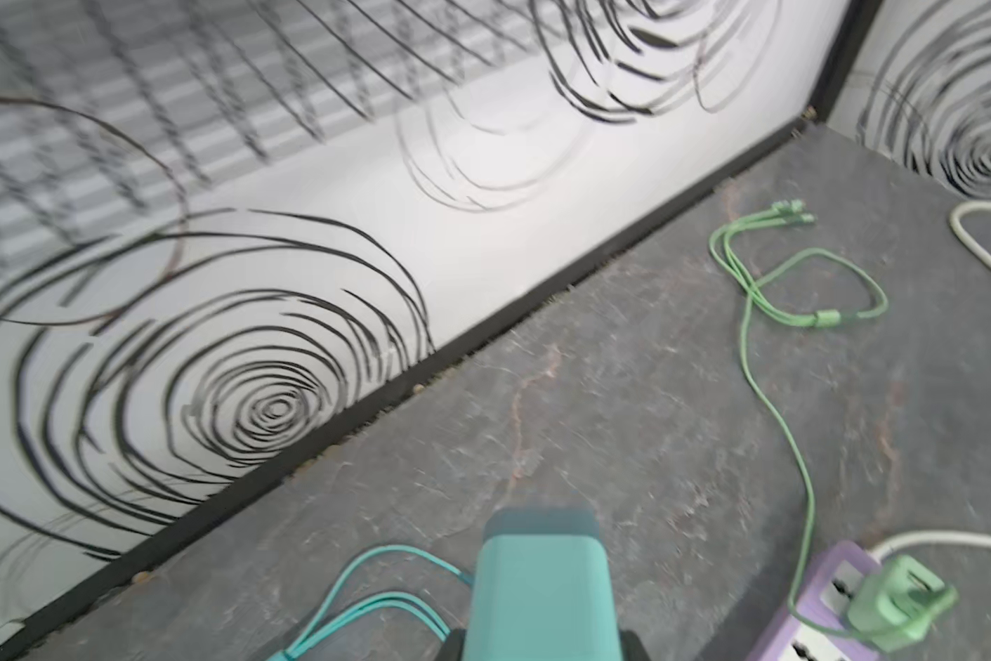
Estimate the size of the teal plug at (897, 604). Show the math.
Real span ≈ 4.5 cm
Edge pixels: (875, 630), (928, 569)
Span in pixels = √((928 − 875)² + (630 − 569)²) = 81 px
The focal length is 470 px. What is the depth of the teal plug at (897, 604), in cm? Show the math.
Depth = focal length × real span ÷ span in pixels = 470 × 4.5 ÷ 81 = 26.1 cm
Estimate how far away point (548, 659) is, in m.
0.072
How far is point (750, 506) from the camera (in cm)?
36.6
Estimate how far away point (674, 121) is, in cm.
50.2
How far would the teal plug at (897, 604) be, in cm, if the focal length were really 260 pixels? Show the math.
Depth = focal length × real span ÷ span in pixels = 260 × 4.5 ÷ 81 = 14.4 cm
